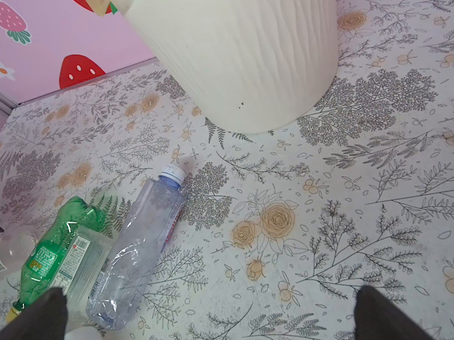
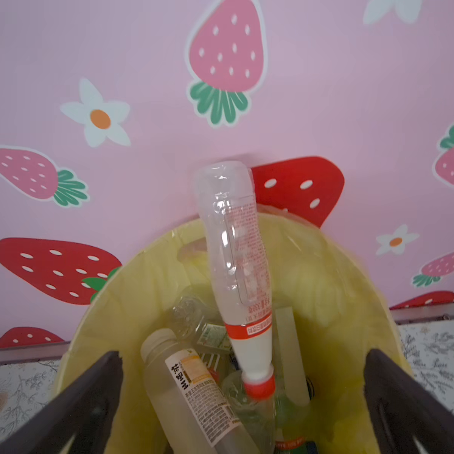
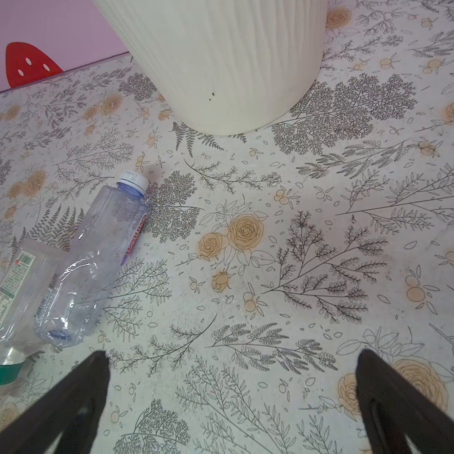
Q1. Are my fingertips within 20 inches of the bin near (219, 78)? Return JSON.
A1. {"value": true}

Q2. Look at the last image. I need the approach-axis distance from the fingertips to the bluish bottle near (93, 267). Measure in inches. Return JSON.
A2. {"value_in": 6.0}

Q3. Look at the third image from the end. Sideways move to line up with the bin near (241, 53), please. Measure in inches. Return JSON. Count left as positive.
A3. {"left_in": -1.3}

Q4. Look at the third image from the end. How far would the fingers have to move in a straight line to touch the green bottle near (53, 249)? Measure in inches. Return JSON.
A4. {"value_in": 14.4}

